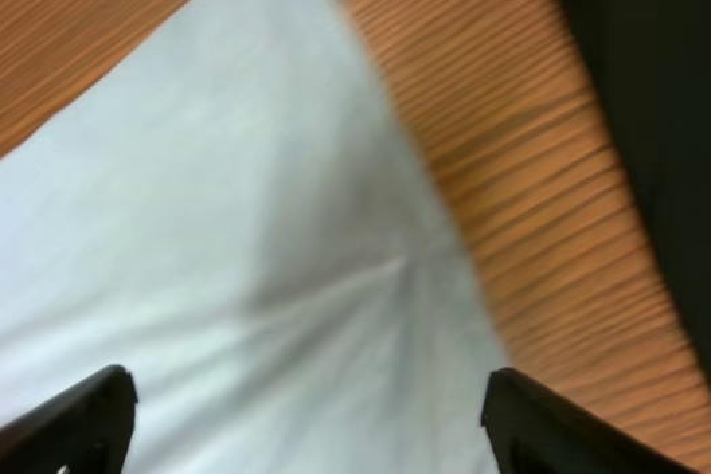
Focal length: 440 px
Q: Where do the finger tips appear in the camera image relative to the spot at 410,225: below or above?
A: below
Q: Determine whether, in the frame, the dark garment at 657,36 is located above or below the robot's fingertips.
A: above
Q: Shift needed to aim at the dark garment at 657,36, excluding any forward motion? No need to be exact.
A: right 14 cm, up 7 cm
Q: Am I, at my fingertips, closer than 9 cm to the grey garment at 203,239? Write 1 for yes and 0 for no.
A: 0
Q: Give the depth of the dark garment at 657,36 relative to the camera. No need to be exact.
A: 17 cm
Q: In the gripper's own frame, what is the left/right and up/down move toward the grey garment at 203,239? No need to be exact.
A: left 5 cm, down 2 cm
